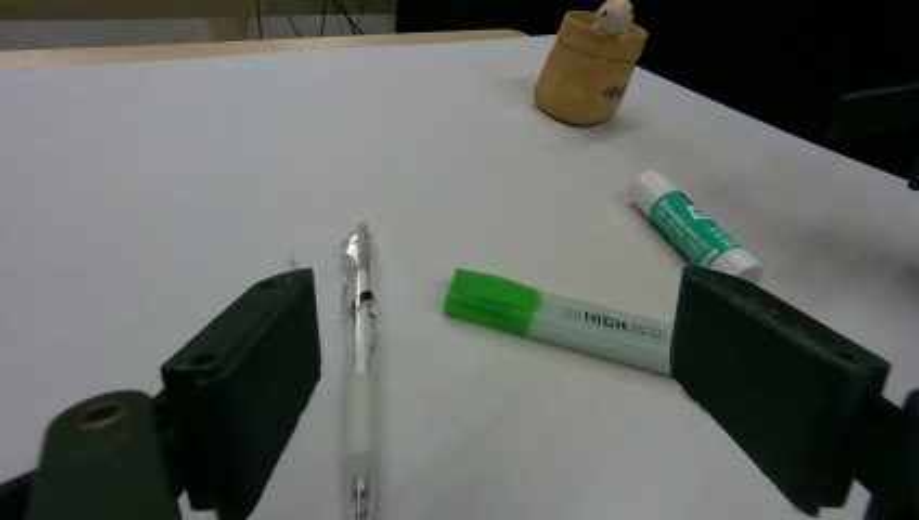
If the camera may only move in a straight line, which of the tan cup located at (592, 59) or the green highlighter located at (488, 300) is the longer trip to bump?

The tan cup.

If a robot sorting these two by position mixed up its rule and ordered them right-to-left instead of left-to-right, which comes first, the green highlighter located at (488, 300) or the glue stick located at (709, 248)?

The glue stick.

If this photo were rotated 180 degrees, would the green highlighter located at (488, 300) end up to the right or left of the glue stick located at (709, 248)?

Right.

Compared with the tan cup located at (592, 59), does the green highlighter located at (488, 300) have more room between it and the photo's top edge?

Yes.

